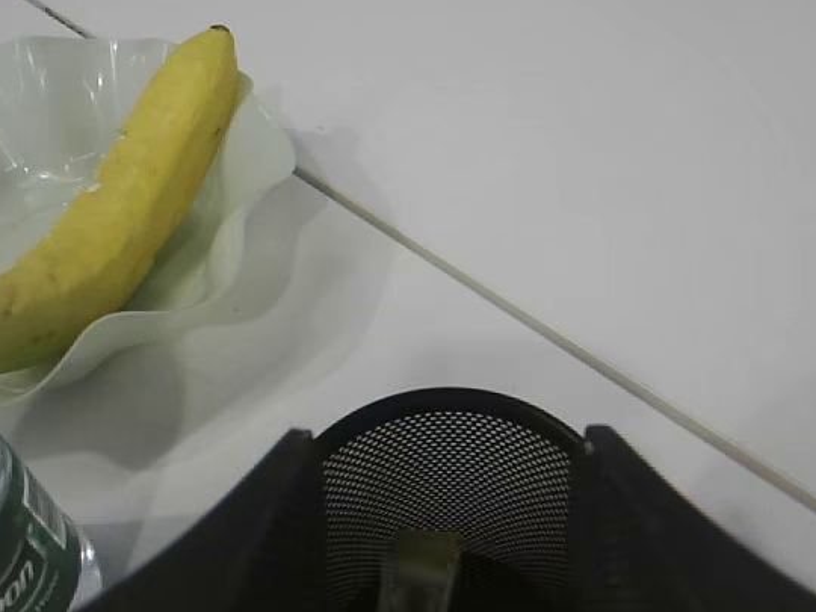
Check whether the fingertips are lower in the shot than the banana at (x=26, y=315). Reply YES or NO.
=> YES.
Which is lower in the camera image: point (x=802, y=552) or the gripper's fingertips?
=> Point (x=802, y=552).
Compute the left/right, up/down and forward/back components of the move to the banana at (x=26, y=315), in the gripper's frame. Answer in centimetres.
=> left: 15.2 / down: 4.9 / forward: 15.5
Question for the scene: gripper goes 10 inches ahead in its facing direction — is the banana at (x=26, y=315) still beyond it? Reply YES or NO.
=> NO.
